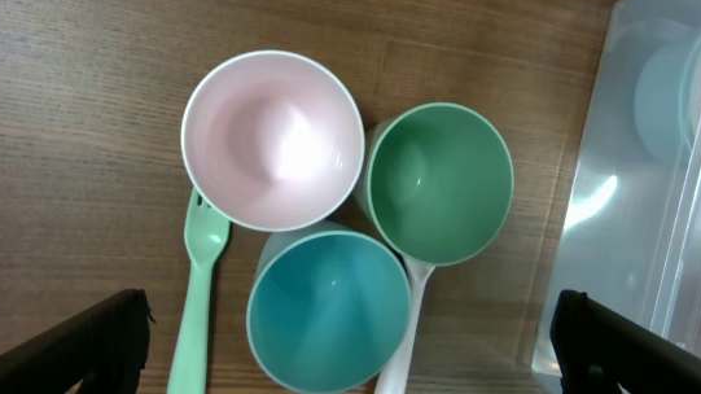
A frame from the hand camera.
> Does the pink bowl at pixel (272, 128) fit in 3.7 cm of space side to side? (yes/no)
No.
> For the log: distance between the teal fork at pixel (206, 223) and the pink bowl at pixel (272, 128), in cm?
6.8
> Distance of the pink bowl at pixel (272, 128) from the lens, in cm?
25.5
